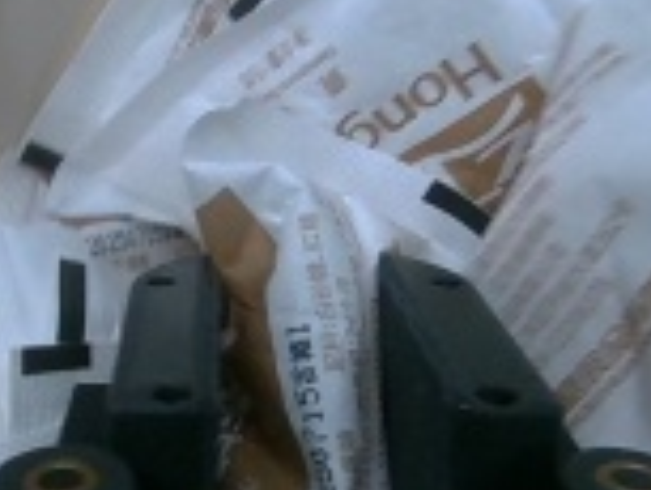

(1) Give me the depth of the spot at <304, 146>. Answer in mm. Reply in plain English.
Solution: That's 92 mm.
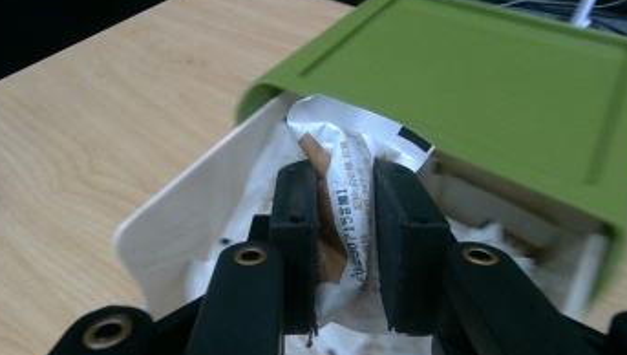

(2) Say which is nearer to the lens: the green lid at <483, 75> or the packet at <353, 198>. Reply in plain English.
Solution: The nearer one is the packet.
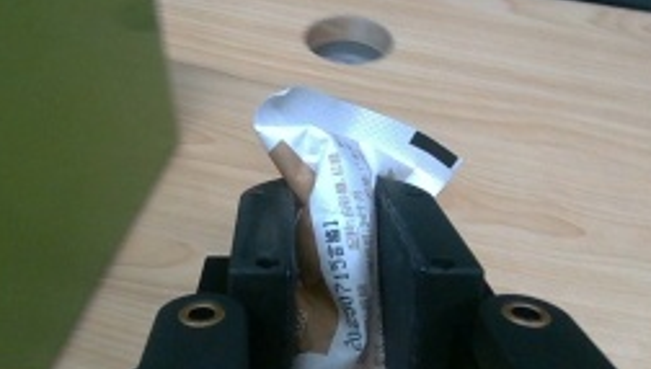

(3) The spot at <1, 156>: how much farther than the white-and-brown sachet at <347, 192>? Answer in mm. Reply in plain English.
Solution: The spot at <1, 156> is 35 mm farther back.
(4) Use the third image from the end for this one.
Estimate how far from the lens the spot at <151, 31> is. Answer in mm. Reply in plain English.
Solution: Its depth is about 110 mm.
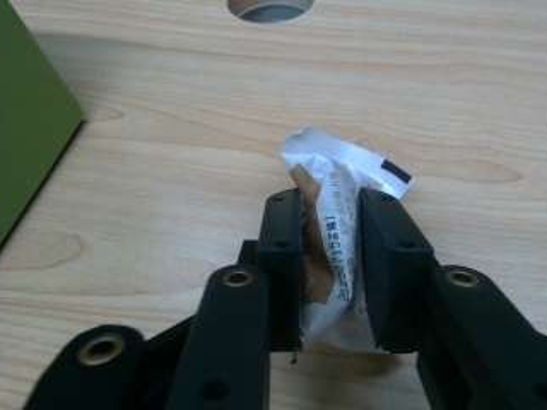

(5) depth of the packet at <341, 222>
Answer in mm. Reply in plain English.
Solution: 93 mm from the camera.
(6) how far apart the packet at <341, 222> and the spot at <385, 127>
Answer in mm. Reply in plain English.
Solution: Around 74 mm, point to point.
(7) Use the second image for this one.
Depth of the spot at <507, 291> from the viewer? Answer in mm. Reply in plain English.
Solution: 63 mm.
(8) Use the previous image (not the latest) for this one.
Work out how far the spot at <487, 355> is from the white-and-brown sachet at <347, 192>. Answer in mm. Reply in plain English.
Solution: Around 38 mm.
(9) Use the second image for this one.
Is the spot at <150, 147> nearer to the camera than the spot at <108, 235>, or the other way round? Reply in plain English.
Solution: The spot at <108, 235>, by the look of it.
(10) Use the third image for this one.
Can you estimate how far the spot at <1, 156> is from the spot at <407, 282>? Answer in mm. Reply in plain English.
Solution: Straight line: 110 mm.
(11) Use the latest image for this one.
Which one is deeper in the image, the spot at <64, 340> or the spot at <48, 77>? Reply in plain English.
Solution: The spot at <48, 77> is the farther one.
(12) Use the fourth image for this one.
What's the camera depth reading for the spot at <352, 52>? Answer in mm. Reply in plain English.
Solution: Around 179 mm.
